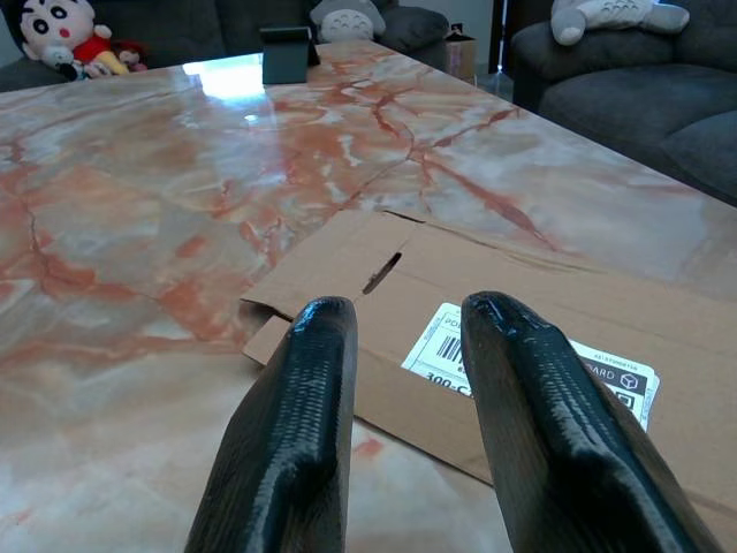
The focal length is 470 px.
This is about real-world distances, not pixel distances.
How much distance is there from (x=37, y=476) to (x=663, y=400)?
0.828 feet

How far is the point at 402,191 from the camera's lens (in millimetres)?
359

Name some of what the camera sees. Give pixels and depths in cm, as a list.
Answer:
- cardboard (552, 300): 23.5 cm

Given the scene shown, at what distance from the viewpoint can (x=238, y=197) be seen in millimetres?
368

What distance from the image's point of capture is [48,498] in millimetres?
179

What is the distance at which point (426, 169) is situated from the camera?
0.387 meters

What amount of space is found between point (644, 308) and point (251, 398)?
8.65 inches

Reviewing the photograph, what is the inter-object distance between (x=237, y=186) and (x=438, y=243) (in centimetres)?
19.1

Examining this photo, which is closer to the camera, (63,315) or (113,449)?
(113,449)

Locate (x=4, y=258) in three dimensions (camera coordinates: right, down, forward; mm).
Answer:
(-255, -11, 323)

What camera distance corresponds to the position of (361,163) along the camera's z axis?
1.333ft

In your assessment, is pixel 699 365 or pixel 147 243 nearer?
pixel 699 365

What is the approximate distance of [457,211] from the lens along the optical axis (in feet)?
1.082

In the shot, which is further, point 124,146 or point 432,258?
point 124,146

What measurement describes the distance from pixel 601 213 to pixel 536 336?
0.279 meters

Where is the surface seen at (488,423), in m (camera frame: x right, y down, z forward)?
(0.021, 0.027, 0.086)

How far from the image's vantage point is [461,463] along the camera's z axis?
0.579 feet

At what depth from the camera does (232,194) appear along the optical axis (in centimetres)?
37.4
